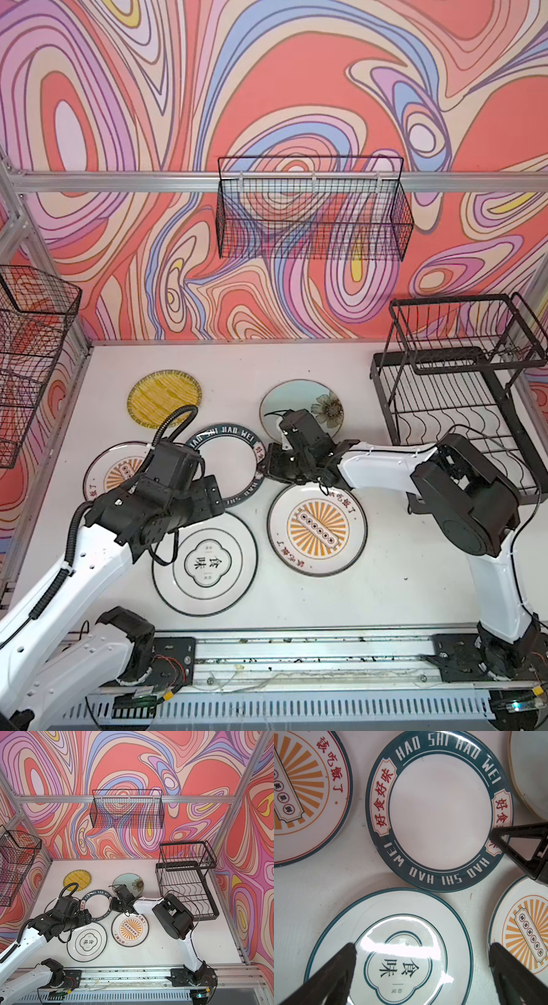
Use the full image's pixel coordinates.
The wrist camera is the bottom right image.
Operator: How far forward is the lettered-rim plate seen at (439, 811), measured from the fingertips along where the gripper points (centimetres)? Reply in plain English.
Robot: 16.8 cm ahead.
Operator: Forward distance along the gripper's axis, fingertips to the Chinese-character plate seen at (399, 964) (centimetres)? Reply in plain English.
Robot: The Chinese-character plate seen at (399, 964) is 6.1 cm ahead.
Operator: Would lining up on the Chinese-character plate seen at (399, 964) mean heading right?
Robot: nope
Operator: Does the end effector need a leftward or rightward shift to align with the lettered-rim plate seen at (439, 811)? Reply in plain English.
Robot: Right, no doubt.
